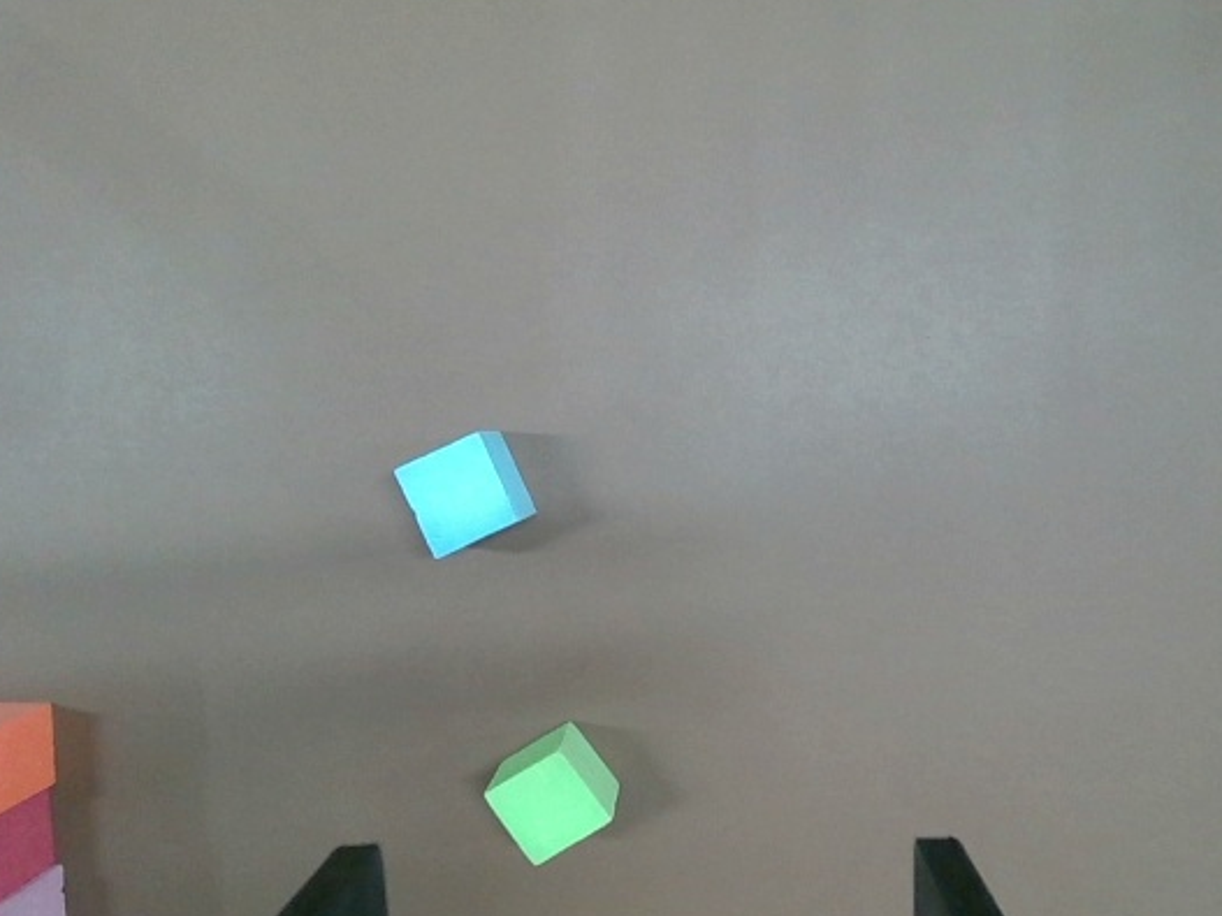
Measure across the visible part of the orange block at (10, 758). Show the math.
Actual size ≈ 6.8 cm
Endpoints: (10, 703), (10, 805)
Size in the image = 805 - 703 = 102 px
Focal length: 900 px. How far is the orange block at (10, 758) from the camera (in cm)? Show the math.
Distance from the camera = focal length * actual size / size in the image = 900 * 6.8 / 102 = 60.0 cm
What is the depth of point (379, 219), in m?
0.591
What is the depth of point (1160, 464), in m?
0.612
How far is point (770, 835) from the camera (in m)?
0.642
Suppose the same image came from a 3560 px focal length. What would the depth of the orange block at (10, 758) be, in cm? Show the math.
Distance from the camera = focal length * actual size / size in the image = 3560 * 6.8 / 102 = 237.3 cm
